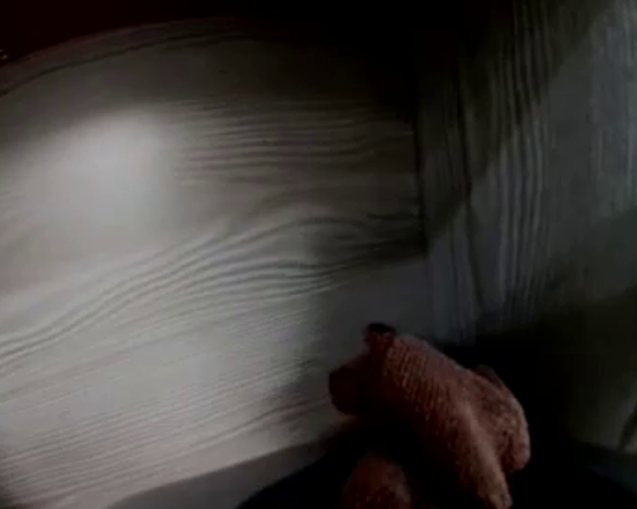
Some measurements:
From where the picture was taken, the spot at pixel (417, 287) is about 5.8 inches away.
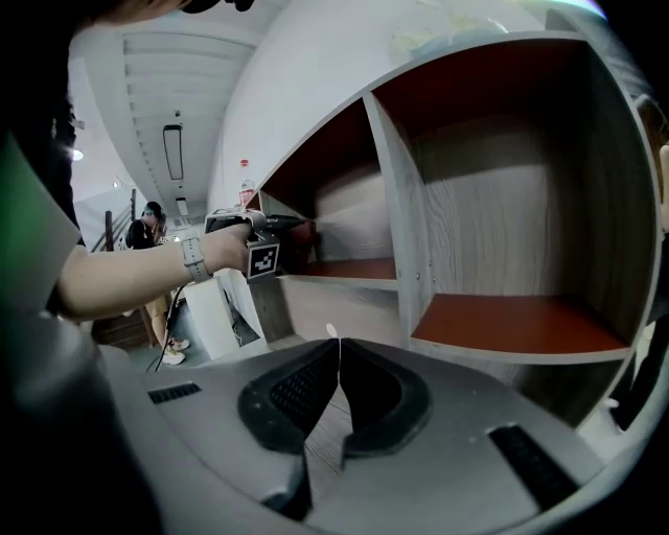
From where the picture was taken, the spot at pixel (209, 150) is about 58.9 inches away.
